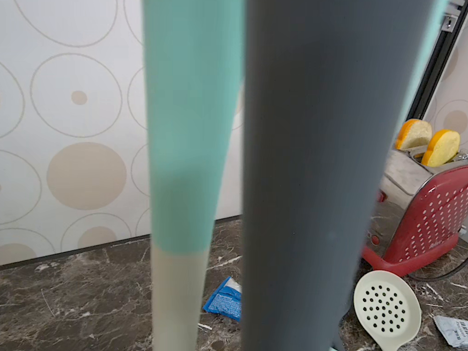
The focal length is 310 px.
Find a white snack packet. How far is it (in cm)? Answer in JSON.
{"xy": [466, 334], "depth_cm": 46.6}
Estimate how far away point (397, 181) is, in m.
0.502
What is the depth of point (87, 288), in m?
0.420
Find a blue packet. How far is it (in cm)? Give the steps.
Position in the image: (225, 302)
Opposite edges: (221, 314), (232, 278)
Span in pixels = √((232 - 221)² + (314 - 278)²) = 38 px
Real span ≈ 5.1 cm
Depth = focal length × real span / span in pixels = 310 × 5.1 / 38 = 41.6 cm
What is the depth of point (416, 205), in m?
0.481
